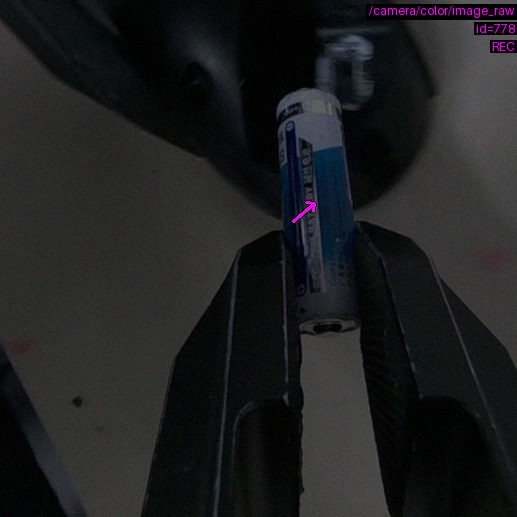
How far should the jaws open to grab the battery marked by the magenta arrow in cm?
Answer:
Something like 1.3 cm.
